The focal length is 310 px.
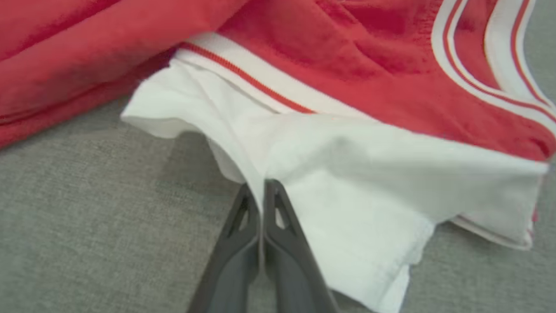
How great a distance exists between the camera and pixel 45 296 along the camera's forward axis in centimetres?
10.1

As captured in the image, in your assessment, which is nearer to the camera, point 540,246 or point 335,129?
point 335,129

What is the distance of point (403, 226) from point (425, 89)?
0.070m

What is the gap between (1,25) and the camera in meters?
0.137

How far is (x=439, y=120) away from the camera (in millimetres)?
141

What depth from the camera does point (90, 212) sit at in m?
0.116

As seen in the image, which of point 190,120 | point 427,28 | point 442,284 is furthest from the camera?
point 427,28

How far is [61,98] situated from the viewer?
12.7cm

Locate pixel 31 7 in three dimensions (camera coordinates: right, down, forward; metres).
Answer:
(-0.121, -0.074, 0.143)

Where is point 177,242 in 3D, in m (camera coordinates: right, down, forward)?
(-0.038, 0.032, 0.115)

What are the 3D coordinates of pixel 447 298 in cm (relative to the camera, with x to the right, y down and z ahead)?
(6.3, 5.3, 12.0)

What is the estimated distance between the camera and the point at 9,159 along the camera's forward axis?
0.122 m

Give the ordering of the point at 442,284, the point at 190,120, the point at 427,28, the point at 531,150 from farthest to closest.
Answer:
the point at 427,28 > the point at 531,150 > the point at 442,284 > the point at 190,120

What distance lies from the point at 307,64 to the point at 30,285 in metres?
0.141

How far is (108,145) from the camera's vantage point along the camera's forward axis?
5.17 inches

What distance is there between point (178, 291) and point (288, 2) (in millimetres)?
122

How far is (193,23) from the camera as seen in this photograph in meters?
0.121

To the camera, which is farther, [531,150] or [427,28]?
[427,28]

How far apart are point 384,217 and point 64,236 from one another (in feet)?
0.391

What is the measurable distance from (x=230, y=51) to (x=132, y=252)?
0.297 ft

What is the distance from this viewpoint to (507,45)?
193 millimetres
